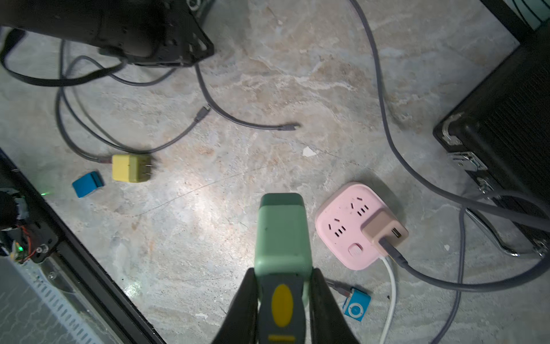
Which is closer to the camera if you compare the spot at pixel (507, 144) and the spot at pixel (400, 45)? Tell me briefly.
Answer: Looks like the spot at pixel (507, 144).
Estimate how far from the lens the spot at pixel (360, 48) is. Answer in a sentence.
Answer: The depth is 11 in.
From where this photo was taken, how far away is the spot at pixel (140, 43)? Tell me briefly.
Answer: Somewhere near 7 in.
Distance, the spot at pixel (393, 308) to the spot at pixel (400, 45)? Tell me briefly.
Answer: Roughly 15 in.
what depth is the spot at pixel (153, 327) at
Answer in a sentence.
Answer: It's 13 in away.
